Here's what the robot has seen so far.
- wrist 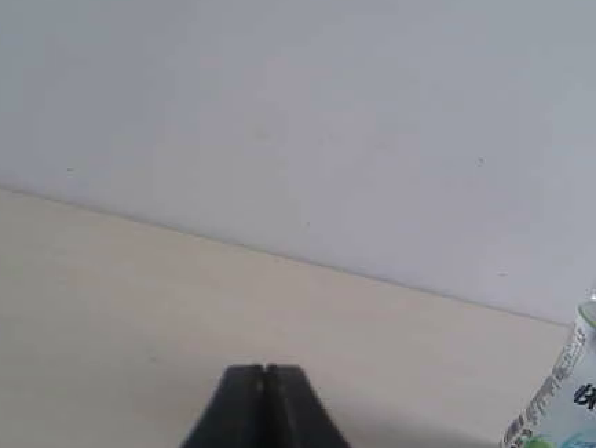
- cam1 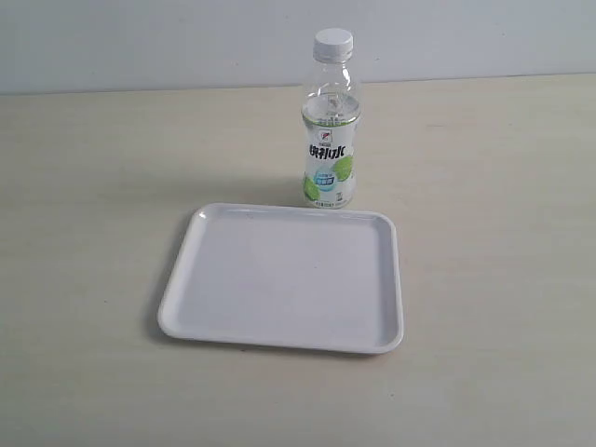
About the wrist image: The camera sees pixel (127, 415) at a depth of 425 mm.
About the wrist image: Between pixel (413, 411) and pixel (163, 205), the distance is 316 mm.
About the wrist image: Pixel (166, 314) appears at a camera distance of 547 mm.
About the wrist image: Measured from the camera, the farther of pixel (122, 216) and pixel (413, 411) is pixel (122, 216).
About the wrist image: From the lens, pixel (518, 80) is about 680 mm away.
